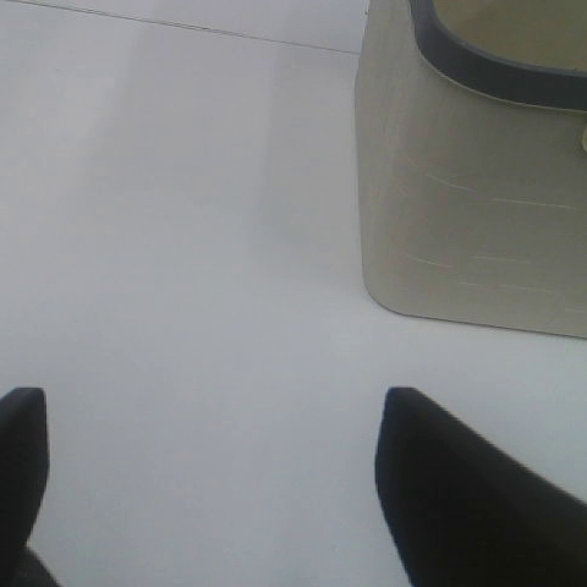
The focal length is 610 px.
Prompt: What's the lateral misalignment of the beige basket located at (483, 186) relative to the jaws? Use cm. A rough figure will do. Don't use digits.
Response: Fifteen centimetres to the right

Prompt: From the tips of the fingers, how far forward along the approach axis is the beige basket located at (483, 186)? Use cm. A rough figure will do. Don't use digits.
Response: Twenty-three centimetres

